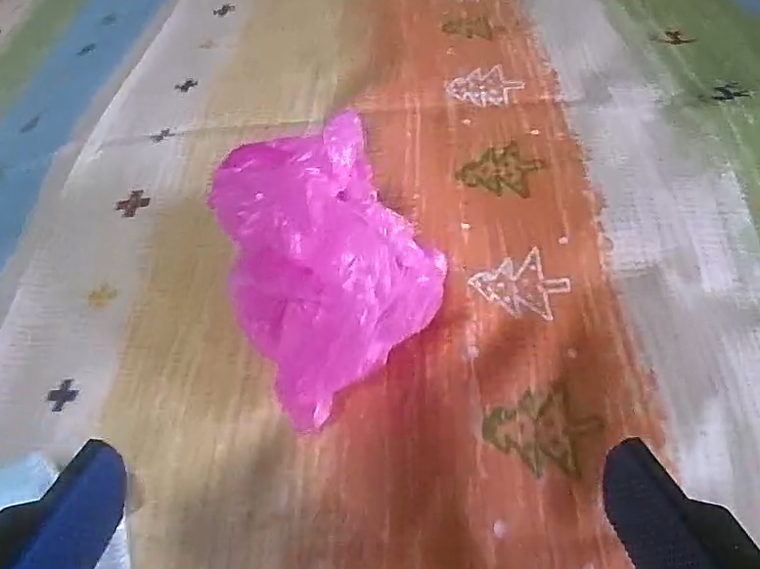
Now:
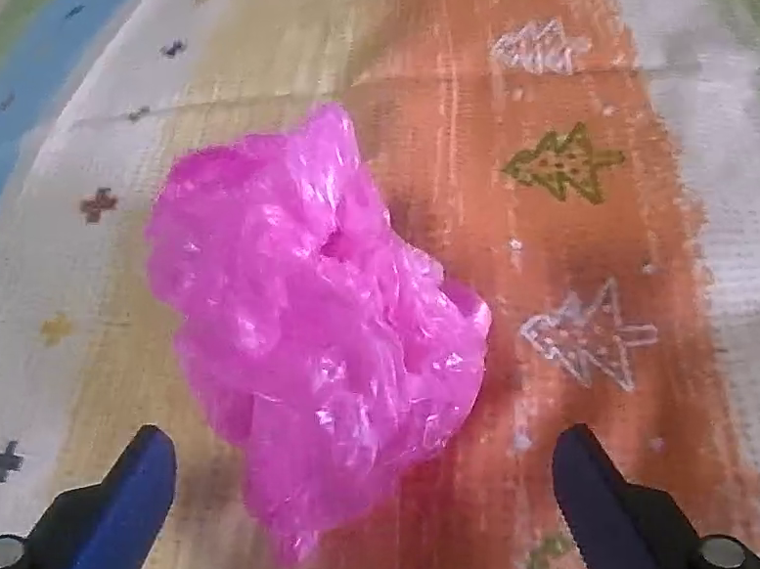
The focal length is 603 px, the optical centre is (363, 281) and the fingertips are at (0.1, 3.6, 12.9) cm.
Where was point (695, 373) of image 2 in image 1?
[600, 308]
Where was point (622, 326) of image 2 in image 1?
[544, 279]
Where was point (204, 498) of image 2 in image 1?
[237, 404]
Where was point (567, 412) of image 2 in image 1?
[504, 335]
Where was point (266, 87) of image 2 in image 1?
[269, 116]
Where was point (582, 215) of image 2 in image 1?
[514, 205]
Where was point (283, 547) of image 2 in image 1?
[300, 431]
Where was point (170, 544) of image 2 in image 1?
[208, 438]
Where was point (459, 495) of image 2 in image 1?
[429, 384]
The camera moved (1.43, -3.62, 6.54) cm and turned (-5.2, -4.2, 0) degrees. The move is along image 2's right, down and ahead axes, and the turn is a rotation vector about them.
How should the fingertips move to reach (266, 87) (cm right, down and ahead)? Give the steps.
In image 1: (269, 116)
Lens distortion: small
Without the rotation = (269, 116) rotated by (5.2, 4.2, 0) degrees = (312, 57)
Parallax in x = 312 - 266 = 46 px
Pixels from centre = 312 - 363 = -51 px
Depth = (focal length * move right - pixels from centre * move ahead) / parallax = (603 * 1.43 - (-51) * 6.54) / 46 = (862.29 - (-333.54)) / 46 = 1195.83 / 46 = 26.0 cm
Right of the camera: about -4.4 cm
Down from the camera: about -8.8 cm
Offset = (right, down, depth) - fingertips = (-4.4, -8.8, 26.0) - (0.1, 3.6, 12.9) = (-4.5, -12.4, 13.1) cm
Between the fingers? no
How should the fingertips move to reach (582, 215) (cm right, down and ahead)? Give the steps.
In image 1: (514, 205)
Lens distortion: small
Without the rotation = (514, 205) rotated by (5.2, 4.2, 0) degrees = (565, 146)
Parallax in y = 146 - 215 = -69 px
Pixels from centre = 146 - 281 = -135 px
Depth = (focal length * move down - pixels from centre * move ahead) / parallax = (603 * (-3.62) - (-135) * 6.54) / (-69) = (-2182.86 - (-882.9)) / (-69) = -1299.96 / (-69) = 18.8 cm
Right of the camera: about 7.2 cm
Down from the camera: about -2.2 cm
Offset = (right, down, depth) - fingertips = (7.2, -2.2, 18.8) - (0.1, 3.6, 12.9) = (7.1, -5.8, 5.9) cm
Between the fingers? no
